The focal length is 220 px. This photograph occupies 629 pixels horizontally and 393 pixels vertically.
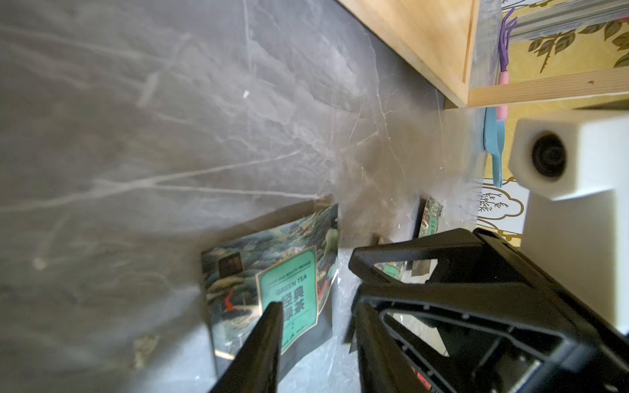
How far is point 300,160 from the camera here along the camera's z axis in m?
0.118

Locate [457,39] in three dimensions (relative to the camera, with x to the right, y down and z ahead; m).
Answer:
(0.142, -0.142, 0.220)

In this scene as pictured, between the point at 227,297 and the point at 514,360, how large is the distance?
0.432 feet

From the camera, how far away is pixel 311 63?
0.377 feet

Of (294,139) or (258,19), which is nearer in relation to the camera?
(258,19)

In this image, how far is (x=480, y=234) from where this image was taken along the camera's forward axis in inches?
5.41

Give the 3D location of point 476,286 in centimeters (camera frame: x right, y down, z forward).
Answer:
(7.3, 4.1, 10.0)

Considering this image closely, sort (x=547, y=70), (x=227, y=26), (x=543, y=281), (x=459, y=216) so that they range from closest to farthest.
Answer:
(x=227, y=26) → (x=543, y=281) → (x=459, y=216) → (x=547, y=70)

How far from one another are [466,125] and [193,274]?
441mm

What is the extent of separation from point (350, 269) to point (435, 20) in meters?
0.189

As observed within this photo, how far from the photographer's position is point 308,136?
4.73 inches

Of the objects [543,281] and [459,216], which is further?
[459,216]

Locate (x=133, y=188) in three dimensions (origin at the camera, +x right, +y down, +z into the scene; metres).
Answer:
(-0.058, -0.001, 0.070)

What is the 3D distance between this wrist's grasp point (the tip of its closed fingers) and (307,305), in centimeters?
4.3

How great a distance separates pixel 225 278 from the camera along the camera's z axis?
0.096 metres

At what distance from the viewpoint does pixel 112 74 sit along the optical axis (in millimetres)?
63

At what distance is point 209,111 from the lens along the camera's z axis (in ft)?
0.271

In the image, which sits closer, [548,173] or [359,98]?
[548,173]

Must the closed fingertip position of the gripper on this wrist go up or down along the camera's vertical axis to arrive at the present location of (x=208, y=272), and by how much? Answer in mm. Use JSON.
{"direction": "up", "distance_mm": 19}

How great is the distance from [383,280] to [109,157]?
12.8 cm

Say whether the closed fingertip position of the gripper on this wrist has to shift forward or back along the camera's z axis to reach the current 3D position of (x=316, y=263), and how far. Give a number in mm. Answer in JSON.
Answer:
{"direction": "forward", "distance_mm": 42}

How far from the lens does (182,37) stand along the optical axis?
0.074m

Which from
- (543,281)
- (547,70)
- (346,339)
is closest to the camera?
(543,281)

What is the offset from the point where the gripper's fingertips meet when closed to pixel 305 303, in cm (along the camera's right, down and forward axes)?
(-0.7, 1.4, 3.8)

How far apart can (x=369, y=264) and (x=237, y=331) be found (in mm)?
78

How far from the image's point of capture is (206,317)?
0.092 metres

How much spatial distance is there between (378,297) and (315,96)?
0.102 meters
